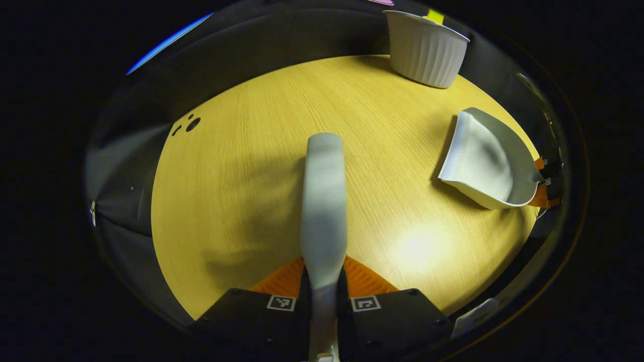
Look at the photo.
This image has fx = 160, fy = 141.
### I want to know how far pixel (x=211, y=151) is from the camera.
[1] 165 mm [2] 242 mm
2

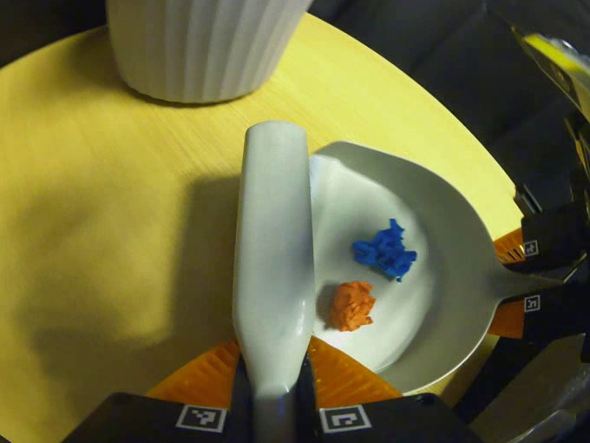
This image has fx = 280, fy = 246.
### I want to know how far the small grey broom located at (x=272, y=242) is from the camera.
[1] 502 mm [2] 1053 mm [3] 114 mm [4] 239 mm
3

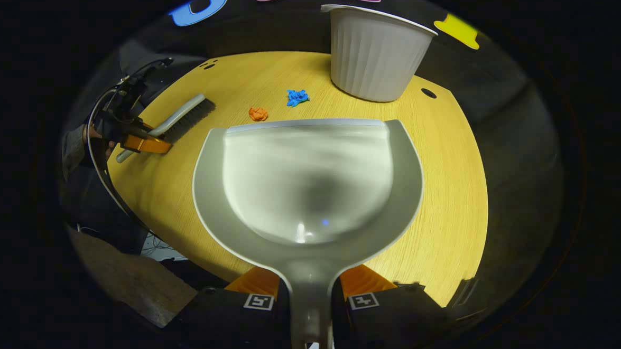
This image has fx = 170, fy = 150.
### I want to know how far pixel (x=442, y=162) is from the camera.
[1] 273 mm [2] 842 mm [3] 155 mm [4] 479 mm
1

